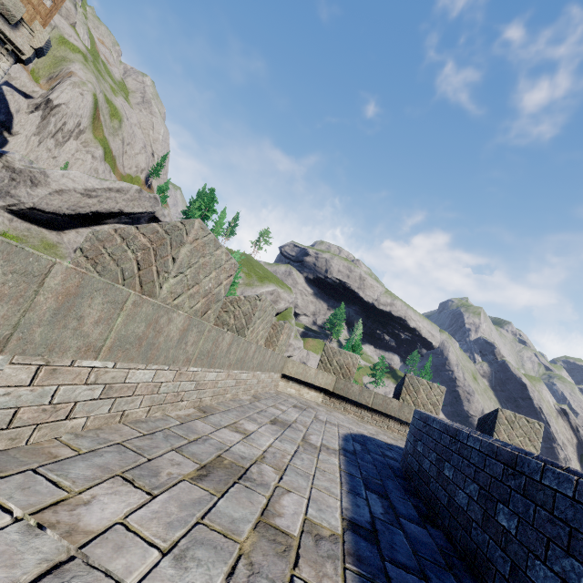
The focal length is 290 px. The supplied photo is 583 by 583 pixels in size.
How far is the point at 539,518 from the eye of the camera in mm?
1804

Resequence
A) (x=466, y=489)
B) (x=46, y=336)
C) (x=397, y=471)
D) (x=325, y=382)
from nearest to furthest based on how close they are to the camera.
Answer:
(x=46, y=336) < (x=466, y=489) < (x=397, y=471) < (x=325, y=382)

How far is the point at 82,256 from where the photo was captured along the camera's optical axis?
10.4 ft

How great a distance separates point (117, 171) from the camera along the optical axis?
5706 cm

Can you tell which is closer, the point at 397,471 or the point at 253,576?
the point at 253,576

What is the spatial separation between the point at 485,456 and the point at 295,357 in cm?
6557

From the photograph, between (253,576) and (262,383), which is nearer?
(253,576)

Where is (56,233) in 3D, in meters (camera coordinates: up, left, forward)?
(6.87, 27.86, 34.62)

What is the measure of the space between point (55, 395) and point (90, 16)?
11722 centimetres

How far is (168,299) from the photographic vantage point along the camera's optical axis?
119 inches

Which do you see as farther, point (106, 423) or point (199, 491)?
point (106, 423)

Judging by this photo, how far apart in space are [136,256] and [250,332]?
3.08 meters

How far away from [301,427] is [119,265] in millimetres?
3874

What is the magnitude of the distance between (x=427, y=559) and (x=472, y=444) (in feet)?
3.67

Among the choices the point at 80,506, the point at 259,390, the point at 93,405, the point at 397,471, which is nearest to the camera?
the point at 80,506

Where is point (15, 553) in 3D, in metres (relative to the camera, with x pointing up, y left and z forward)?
(-0.95, 1.01, 1.06)

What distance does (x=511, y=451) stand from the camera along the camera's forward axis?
226 cm

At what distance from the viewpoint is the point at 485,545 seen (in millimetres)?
2195

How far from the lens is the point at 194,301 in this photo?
3.49 m

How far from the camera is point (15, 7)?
896 inches

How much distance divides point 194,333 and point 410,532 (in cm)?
274

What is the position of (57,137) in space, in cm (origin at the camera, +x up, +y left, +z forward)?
(2509, 3797, 4738)

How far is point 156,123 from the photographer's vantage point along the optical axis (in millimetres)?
74938
